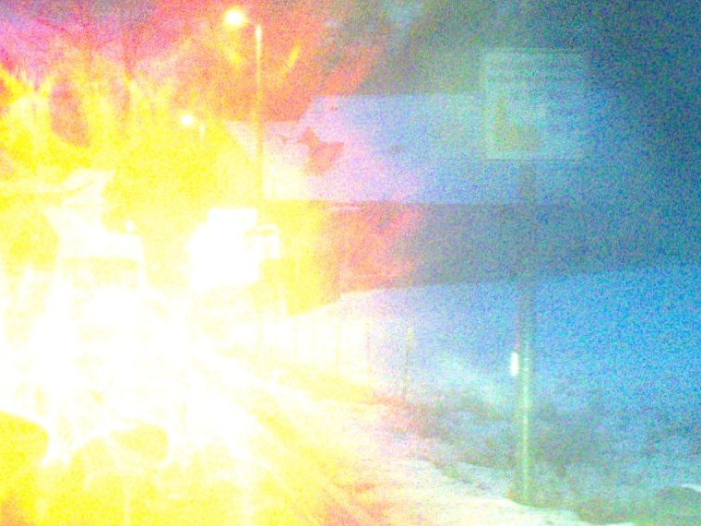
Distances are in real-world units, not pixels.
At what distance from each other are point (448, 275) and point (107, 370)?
39.0m

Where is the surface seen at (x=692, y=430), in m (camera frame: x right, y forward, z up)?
(3.55, 33.08, -1.73)

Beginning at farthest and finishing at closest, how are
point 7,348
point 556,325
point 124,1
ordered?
point 124,1, point 7,348, point 556,325

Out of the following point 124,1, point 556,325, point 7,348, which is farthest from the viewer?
point 124,1

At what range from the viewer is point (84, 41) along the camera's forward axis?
7202cm

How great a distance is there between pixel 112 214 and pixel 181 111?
2825 mm

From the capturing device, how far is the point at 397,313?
72.5 m

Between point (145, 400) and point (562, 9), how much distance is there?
1376 centimetres

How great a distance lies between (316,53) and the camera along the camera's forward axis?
72407mm

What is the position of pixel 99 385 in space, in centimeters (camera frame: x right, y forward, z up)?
(-268, 3366, -129)

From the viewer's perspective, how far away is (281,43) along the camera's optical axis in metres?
72.2

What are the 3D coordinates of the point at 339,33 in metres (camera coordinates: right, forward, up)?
(-0.23, 72.22, 5.19)

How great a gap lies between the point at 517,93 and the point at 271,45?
170ft

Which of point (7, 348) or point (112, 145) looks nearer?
point (7, 348)

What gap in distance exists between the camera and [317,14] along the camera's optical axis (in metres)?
72.2

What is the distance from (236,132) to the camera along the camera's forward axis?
7234 centimetres

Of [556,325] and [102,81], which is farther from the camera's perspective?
[102,81]

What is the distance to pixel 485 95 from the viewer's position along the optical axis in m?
20.9

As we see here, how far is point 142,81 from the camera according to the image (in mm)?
72279

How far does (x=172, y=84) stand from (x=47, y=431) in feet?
128

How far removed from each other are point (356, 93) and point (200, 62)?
3.64 metres

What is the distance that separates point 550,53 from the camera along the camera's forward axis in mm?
20802
